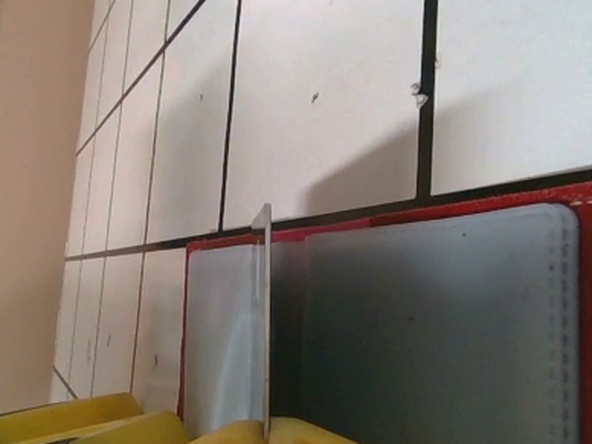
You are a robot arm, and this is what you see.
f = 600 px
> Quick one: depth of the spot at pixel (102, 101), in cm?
46.0 cm
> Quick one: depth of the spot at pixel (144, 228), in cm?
28.9 cm
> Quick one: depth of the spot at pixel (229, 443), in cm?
8.1 cm
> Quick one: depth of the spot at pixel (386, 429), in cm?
9.2 cm
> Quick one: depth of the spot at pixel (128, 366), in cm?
28.5 cm
